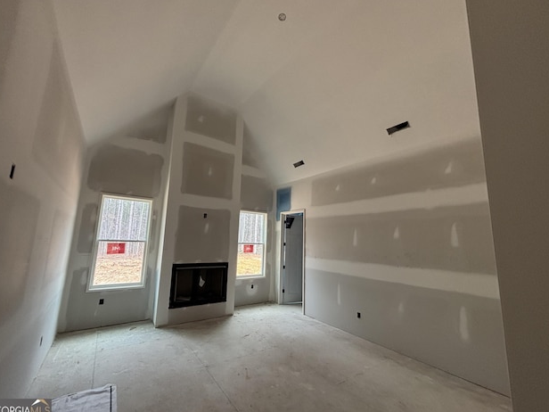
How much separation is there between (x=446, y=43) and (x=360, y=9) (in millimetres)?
1001

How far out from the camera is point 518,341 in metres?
0.71

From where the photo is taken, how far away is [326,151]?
4570 millimetres

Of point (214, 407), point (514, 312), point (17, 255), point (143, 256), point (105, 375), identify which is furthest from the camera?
point (143, 256)

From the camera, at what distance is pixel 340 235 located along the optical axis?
14.7 feet

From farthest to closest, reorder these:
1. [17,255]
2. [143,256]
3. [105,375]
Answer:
[143,256] → [105,375] → [17,255]

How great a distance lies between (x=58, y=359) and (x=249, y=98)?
5.00m

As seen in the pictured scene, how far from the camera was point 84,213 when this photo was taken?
4.03 m

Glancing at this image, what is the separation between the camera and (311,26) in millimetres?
3003

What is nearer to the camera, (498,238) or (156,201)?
(498,238)

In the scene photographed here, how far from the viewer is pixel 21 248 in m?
1.84

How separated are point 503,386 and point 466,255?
1368mm

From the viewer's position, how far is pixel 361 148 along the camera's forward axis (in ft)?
13.4

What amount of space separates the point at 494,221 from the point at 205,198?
449 cm

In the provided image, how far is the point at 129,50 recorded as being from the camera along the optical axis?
2428 millimetres

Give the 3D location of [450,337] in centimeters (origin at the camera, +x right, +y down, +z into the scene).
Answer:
(219, 163, 296)

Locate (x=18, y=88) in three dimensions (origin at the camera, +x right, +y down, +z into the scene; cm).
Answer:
(-159, -73, 145)

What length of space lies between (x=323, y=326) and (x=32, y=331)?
399cm

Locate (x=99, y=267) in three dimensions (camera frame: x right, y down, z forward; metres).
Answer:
(-3.07, 1.07, 4.13)

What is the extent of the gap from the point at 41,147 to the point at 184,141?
2.75 m

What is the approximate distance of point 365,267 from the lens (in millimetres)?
3971

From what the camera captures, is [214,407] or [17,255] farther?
[214,407]

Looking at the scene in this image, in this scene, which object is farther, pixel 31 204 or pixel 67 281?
pixel 67 281
